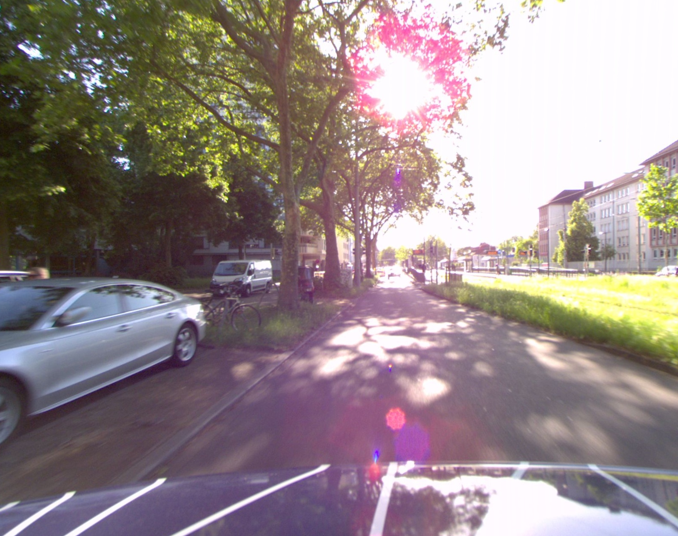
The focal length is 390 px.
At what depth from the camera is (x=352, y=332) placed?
397 inches

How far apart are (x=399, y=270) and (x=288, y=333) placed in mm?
46247

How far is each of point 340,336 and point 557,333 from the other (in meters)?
4.97

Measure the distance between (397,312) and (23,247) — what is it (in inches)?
714

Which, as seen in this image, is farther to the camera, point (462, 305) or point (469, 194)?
point (469, 194)

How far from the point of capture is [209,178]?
26.7 m

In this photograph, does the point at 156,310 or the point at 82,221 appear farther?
the point at 82,221

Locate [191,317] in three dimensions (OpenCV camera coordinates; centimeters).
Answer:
(-220, 77, 647)

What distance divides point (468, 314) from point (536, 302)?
7.04 feet

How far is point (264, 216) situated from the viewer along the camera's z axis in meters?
43.6

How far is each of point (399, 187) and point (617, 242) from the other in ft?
194

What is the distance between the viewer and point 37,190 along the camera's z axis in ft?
53.5

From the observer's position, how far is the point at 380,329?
1047 cm

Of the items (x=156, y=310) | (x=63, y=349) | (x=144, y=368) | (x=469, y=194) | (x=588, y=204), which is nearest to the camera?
(x=63, y=349)

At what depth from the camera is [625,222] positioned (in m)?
68.7

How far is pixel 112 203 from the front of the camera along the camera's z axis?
19.9 m

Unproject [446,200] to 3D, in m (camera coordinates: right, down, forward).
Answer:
(6.60, -3.97, 22.27)

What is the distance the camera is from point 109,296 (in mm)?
5131

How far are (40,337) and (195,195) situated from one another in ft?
80.3

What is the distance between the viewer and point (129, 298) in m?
5.30

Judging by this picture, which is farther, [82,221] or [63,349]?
[82,221]

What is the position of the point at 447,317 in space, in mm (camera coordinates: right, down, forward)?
(3516, 1549, 11721)

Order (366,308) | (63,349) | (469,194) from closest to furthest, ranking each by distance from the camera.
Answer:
(63,349)
(366,308)
(469,194)
